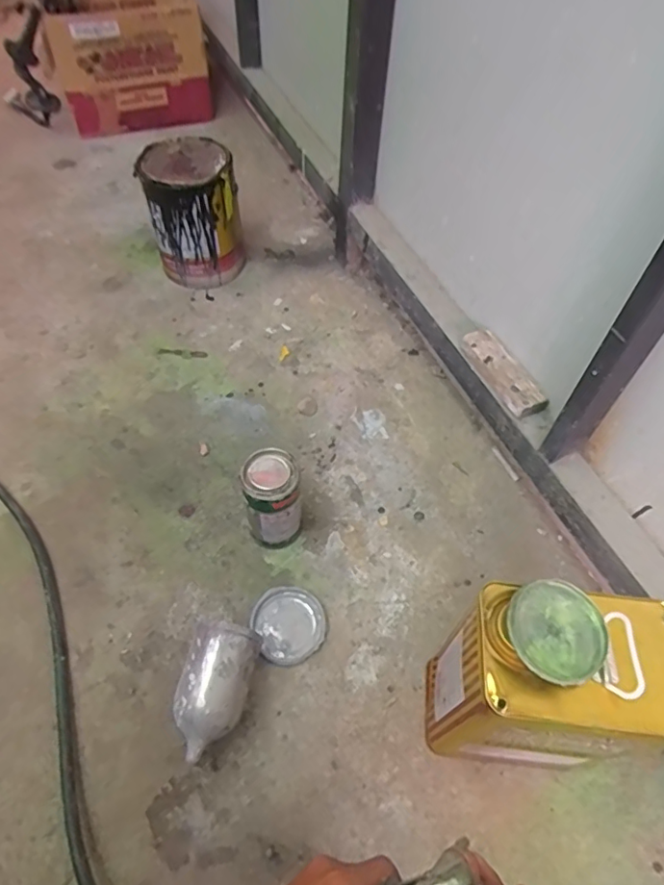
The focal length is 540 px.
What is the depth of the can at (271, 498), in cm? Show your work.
Edges: (265, 448), (281, 547)
Physical span ~ 13.1 cm
Span in pixels = sqrt((281 - 265)**2 + (547 - 448)**2) = 100 px
Depth = focal length * physical span / span in pixels = 540 * 13.1 / 100 = 70.7 cm
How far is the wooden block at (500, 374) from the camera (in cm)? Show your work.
Edges: (468, 332), (535, 414)
Physical span ~ 14.5 cm
Span in pixels = sqrt((535 - 468)**2 + (414 - 332)**2) = 106 px
Depth = focal length * physical span / span in pixels = 540 * 14.5 / 106 = 73.9 cm
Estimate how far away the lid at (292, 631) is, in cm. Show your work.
Edges: (288, 586), (288, 667)
Physical span ~ 10.1 cm
Span in pixels = 667 - 586 = 81 px
Depth = focal length * physical span / span in pixels = 540 * 10.1 / 81 = 67.3 cm
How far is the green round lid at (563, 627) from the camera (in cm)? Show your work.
Edges: (559, 580), (560, 687)
Physical span ~ 8.5 cm
Span in pixels = sqrt((560 - 559)**2 + (687 - 580)**2) = 107 px
Depth = focal length * physical span / span in pixels = 540 * 8.5 / 107 = 42.9 cm
